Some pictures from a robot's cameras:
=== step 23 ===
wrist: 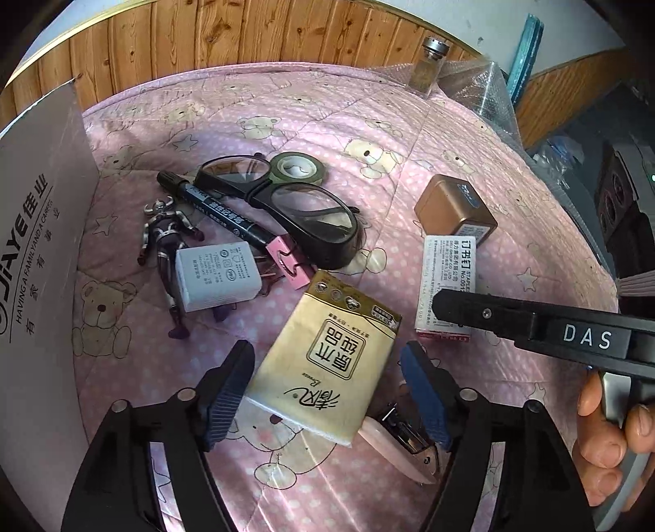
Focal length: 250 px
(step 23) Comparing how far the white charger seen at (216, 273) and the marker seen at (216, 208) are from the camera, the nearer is the white charger.
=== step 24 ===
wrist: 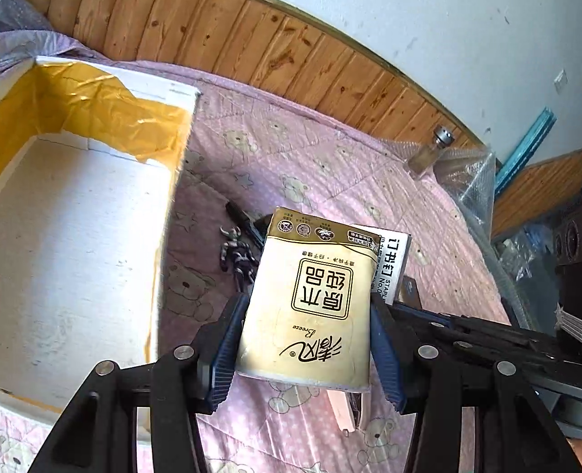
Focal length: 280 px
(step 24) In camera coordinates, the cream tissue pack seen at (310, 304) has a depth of 10 cm.
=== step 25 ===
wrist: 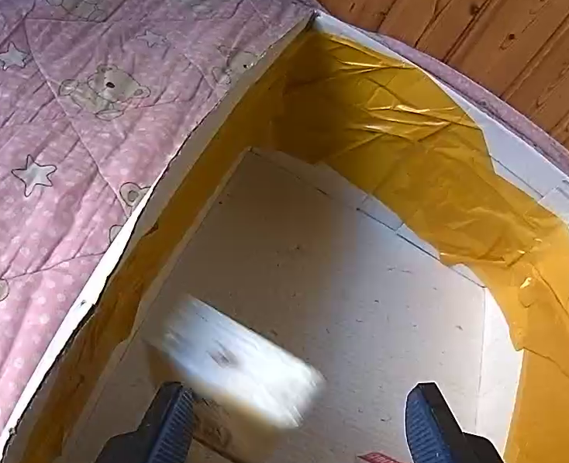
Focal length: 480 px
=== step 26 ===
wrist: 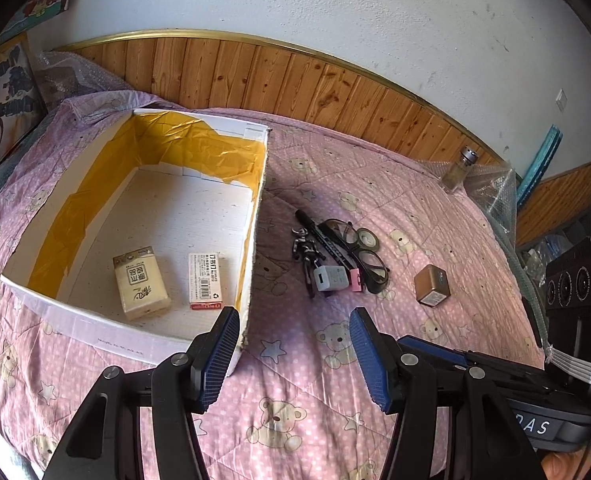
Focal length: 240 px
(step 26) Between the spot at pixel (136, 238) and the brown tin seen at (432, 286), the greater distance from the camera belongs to the brown tin seen at (432, 286).
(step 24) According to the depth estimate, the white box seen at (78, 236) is 22 cm from the camera.
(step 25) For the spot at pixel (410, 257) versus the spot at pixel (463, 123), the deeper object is the spot at pixel (410, 257).
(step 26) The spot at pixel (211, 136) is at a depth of 33 cm.
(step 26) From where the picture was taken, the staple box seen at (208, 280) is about 26 cm away.
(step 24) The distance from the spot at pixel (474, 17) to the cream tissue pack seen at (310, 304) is 84 cm.
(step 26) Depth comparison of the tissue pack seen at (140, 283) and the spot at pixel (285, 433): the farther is the tissue pack seen at (140, 283).
